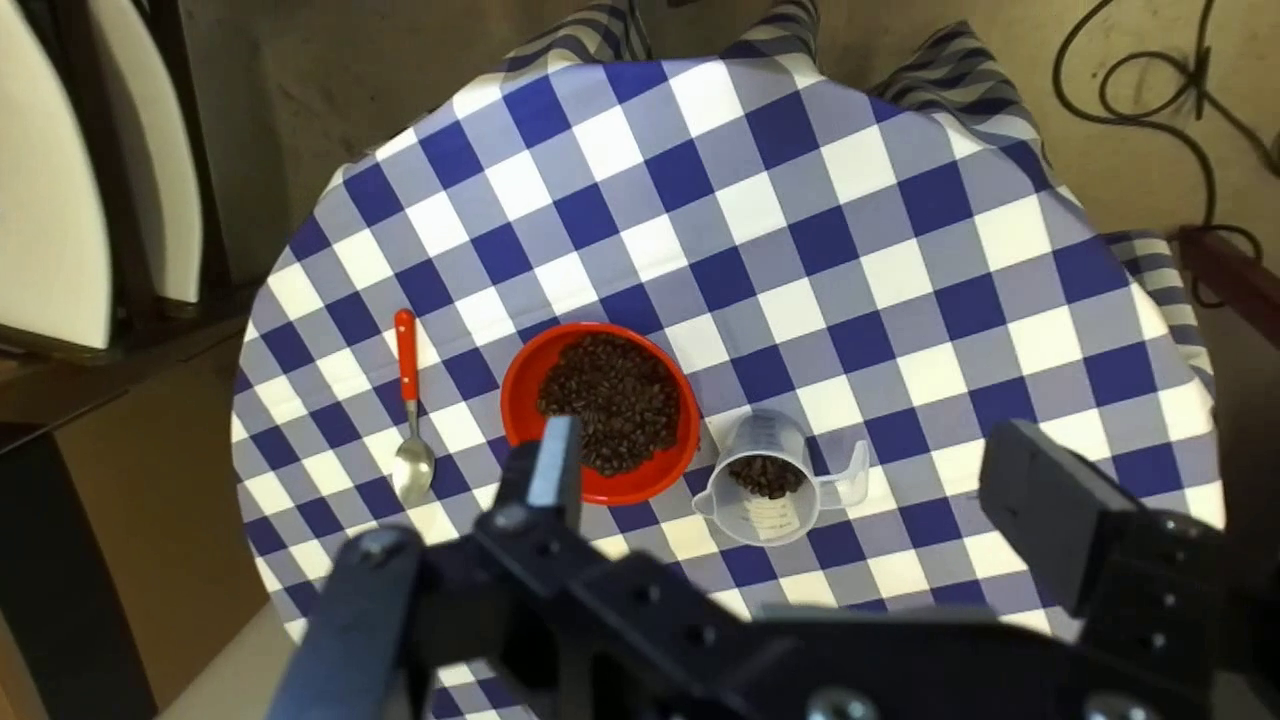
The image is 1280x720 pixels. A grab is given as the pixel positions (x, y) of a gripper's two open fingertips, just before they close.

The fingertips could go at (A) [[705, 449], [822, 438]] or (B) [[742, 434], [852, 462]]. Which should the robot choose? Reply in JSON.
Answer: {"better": "A", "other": "too_narrow"}

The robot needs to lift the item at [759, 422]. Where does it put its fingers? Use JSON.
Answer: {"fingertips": [[787, 479], [794, 408]]}

